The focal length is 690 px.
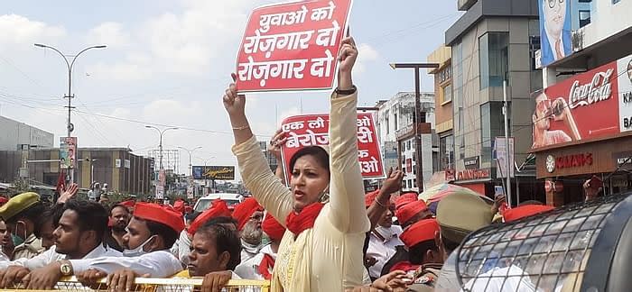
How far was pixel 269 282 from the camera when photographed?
3.02m

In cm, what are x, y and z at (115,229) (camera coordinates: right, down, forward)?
(-182, 76, 628)

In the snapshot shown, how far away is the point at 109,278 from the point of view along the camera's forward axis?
2898mm

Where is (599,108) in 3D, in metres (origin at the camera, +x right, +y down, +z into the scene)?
(7.98, -1.06, 19.52)

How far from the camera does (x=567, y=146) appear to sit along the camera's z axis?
72.2 feet

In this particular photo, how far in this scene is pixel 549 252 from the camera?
143 centimetres

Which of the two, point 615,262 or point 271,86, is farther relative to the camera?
point 271,86

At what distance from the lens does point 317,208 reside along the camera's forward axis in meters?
3.01

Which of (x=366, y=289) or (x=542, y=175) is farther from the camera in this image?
(x=542, y=175)

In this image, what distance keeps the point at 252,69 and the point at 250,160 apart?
95cm

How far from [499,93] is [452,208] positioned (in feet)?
105

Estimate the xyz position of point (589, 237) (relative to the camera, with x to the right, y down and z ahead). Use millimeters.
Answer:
(531, 178, 1345)

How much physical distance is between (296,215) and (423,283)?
726 millimetres

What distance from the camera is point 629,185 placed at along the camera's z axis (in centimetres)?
1847

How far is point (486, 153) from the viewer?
3406 centimetres

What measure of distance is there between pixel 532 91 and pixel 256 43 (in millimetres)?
31560

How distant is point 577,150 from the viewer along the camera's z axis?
21500 mm

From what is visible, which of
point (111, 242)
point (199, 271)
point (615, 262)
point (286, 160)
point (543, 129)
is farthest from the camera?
point (543, 129)

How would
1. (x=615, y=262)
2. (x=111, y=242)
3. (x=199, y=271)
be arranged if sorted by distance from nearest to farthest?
(x=615, y=262) → (x=199, y=271) → (x=111, y=242)

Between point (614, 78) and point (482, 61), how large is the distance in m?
16.4

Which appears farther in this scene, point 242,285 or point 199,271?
point 199,271

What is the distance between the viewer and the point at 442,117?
45.7 m

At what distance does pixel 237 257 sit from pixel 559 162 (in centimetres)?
2071
